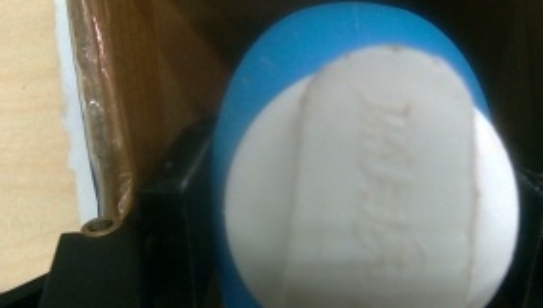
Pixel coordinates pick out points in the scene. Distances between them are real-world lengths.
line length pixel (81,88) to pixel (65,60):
22.0 centimeters
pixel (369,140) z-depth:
6.4 centimeters
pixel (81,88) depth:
8.8 centimeters
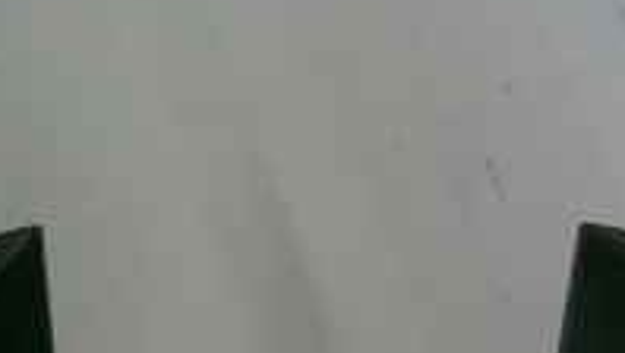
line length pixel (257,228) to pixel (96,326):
6.1 centimeters
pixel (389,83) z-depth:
23.6 centimeters
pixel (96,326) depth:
21.3 centimeters
